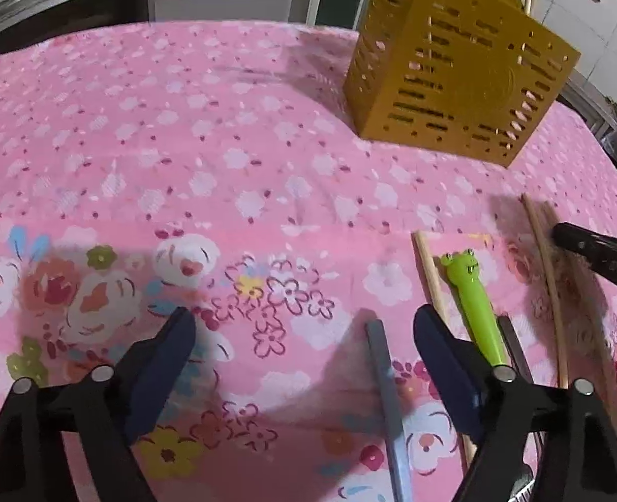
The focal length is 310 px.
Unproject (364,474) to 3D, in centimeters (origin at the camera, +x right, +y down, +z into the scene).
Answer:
(2.3, 9.3, 10.5)

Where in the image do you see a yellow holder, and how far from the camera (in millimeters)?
(456, 71), 161 millimeters

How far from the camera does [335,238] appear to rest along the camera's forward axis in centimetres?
16.0

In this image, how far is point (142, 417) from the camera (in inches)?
2.60

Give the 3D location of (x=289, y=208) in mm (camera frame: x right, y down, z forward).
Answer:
(-10, -22, 163)

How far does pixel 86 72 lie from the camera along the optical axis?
0.651 feet

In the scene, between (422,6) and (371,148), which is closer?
(422,6)

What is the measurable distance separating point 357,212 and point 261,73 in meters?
0.150

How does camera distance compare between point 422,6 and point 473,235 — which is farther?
point 473,235

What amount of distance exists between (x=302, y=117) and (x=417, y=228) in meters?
0.108

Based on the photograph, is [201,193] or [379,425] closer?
[379,425]

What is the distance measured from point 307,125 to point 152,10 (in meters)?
0.818

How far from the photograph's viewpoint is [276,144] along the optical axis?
0.608 feet

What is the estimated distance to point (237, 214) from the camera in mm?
155

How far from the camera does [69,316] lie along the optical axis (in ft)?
0.360

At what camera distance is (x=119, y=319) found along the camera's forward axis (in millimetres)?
116

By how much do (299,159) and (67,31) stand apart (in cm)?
90.7

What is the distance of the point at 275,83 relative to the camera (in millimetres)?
221
